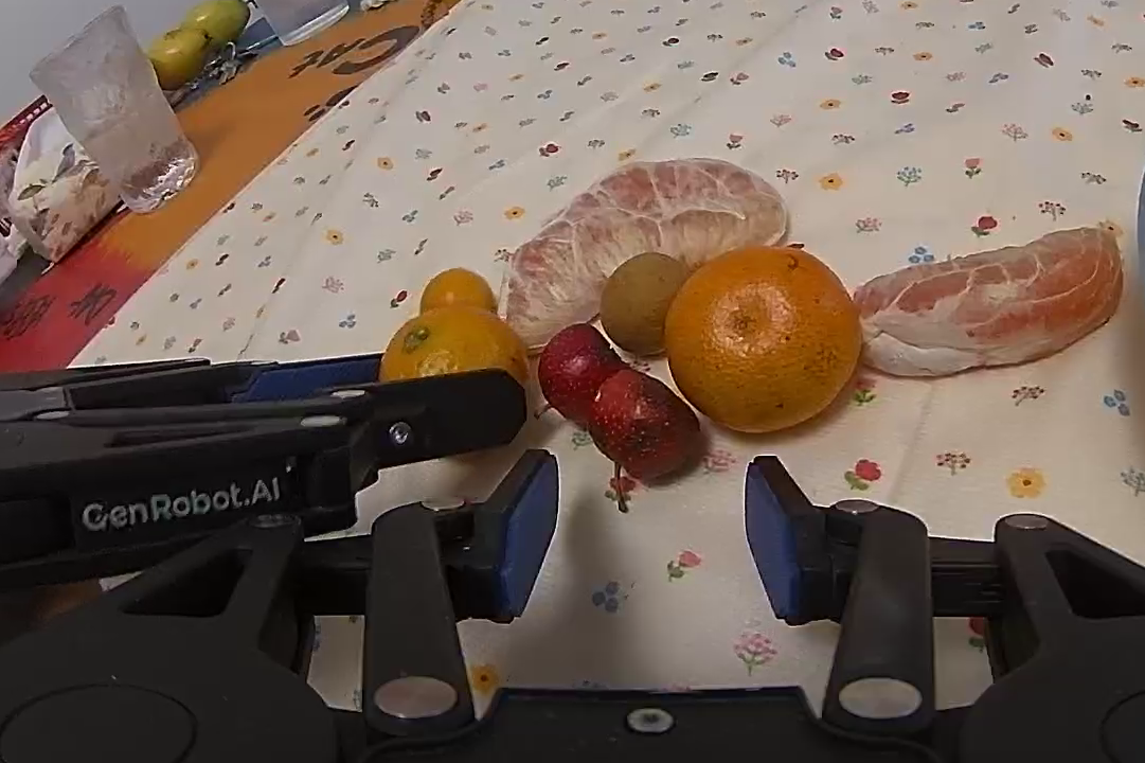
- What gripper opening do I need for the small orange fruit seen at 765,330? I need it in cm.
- 4.3 cm
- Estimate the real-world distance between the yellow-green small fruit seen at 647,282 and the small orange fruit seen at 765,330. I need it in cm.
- 4.9 cm
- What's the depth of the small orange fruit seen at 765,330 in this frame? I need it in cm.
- 16.6 cm
